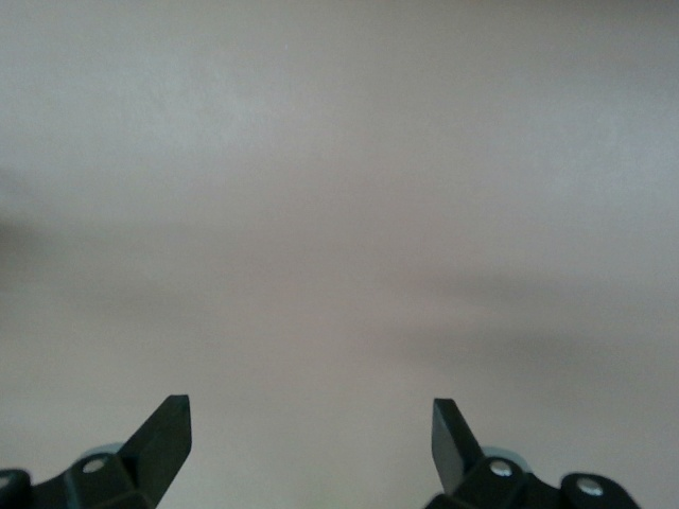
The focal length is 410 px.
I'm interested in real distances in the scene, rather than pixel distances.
The estimated distance from the point at (543, 390) to the point at (242, 224) is 473 millimeters.
The estimated distance from the point at (298, 487) to the point at (596, 409) is 446 millimeters.
The estimated distance from the point at (256, 454) to the point at (490, 334) is 382 millimeters.
The range from the camera to the point at (596, 409) is 571 millimeters.
Along the camera's viewing axis, the point at (298, 487) is 615 millimeters out.
In this image, the depth of the point at (543, 390) is roughly 568 millimeters.
The point at (256, 454) sits 606 millimeters from the camera.
The point at (578, 203) lies at roughly 517 millimeters from the camera.
